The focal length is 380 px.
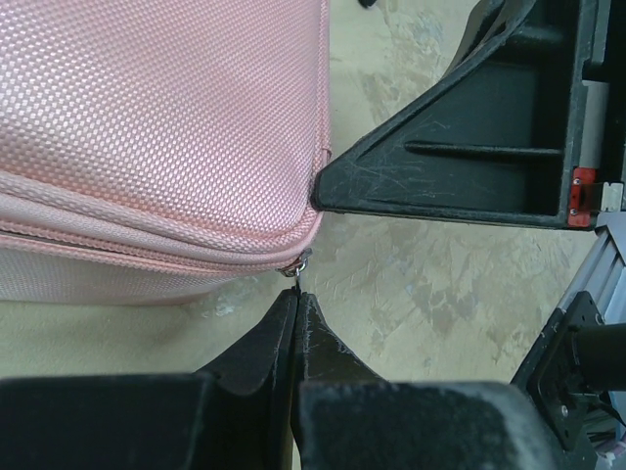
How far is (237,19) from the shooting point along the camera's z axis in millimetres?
122

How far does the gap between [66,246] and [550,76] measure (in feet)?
0.504

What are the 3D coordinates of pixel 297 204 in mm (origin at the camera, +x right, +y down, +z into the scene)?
(-7, -11, 122)

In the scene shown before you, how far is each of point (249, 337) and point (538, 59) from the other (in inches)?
5.05

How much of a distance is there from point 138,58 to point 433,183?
96 millimetres

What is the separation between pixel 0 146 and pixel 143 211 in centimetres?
3.0

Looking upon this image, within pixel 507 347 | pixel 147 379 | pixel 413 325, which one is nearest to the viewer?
pixel 147 379

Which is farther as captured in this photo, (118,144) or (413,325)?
(413,325)

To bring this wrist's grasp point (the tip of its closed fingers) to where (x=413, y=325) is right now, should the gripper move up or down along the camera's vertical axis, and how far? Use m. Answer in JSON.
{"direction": "down", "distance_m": 0.039}

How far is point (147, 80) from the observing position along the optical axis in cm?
9.4

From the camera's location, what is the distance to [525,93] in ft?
0.427

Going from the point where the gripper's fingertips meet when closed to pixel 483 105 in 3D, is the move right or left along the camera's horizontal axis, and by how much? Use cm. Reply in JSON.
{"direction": "right", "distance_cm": 6.4}

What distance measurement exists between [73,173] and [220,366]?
5.4cm

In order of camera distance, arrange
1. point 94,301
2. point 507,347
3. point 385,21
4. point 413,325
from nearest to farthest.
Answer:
point 94,301 → point 413,325 → point 507,347 → point 385,21

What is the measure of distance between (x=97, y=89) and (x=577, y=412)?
45.0 cm

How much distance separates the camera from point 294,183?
12.3 centimetres

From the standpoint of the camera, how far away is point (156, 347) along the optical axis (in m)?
0.171

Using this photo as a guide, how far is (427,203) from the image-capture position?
5.17 inches

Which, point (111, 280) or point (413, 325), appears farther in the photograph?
point (413, 325)

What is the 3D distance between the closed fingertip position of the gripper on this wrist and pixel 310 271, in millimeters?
86

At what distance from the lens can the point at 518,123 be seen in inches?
5.15

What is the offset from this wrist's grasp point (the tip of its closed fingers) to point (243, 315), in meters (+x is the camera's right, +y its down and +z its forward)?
(-0.032, 0.016, 0.051)

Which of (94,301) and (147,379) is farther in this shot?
(94,301)

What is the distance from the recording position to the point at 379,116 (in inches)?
12.64

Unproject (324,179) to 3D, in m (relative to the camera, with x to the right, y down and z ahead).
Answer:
(0.002, -0.020, 0.129)

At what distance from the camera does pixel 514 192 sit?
0.132 m

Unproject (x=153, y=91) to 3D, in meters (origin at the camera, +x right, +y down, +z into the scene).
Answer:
(-0.042, -0.037, 0.095)
